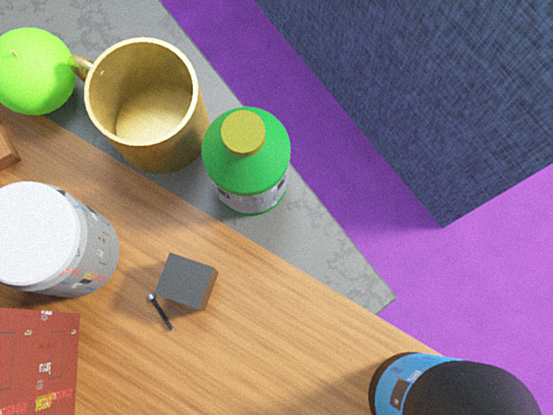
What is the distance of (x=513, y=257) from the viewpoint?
1.44 metres

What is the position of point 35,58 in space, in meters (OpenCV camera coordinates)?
(-0.200, -0.124, 0.544)

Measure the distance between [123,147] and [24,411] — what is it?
206 millimetres

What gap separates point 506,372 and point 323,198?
1.09 m

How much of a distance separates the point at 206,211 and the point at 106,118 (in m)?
0.12

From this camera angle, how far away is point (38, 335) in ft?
1.54

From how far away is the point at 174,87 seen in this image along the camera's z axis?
60.7 cm

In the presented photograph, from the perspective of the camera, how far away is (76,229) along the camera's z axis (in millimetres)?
462

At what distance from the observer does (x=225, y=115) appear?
490 millimetres

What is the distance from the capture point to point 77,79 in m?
0.61

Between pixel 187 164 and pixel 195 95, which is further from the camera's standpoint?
pixel 187 164

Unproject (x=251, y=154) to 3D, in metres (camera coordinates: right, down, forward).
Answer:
(-0.017, -0.037, 0.455)

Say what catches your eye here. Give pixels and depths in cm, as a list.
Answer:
- mug [145,103]: 60.4 cm
- bolt [159,309]: 56.7 cm

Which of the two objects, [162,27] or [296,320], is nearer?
[296,320]

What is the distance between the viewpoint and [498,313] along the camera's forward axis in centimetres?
141.6

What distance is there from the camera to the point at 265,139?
0.47m

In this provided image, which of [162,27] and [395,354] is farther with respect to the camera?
[162,27]

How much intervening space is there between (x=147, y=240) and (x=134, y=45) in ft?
0.56
